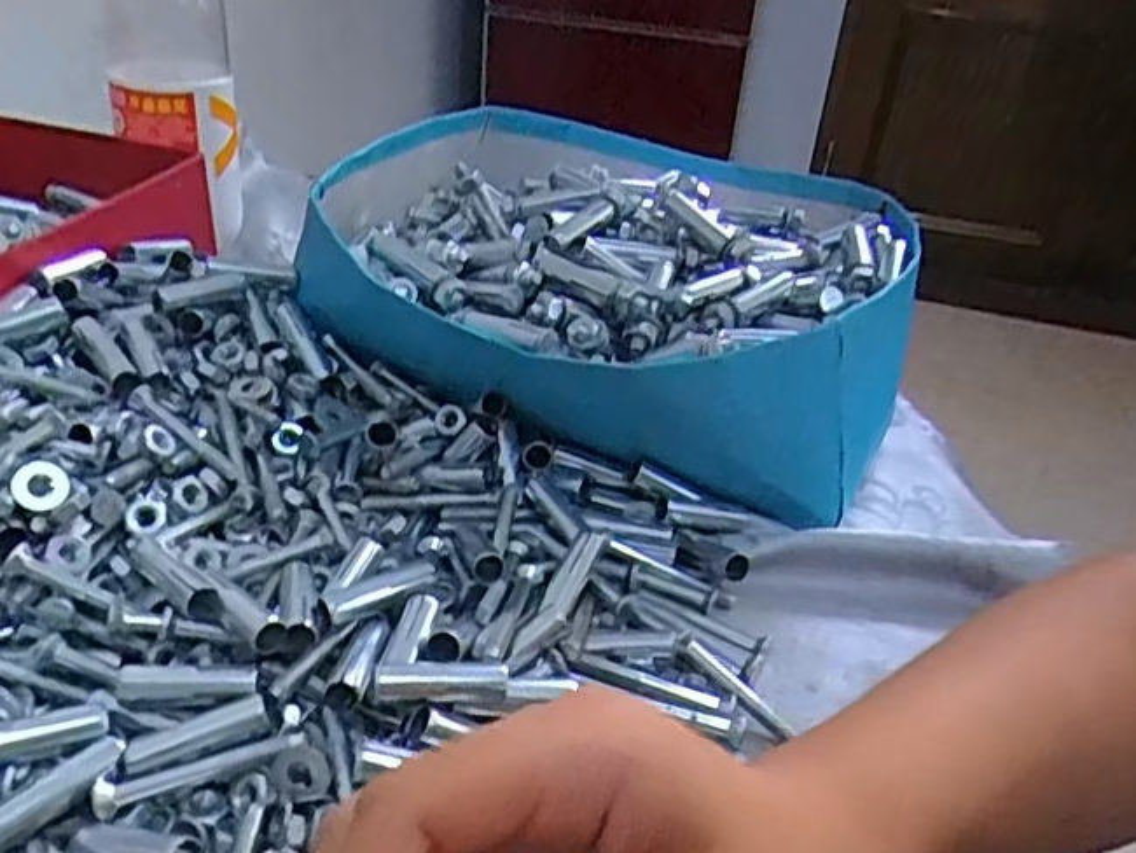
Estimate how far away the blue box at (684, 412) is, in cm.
50.0
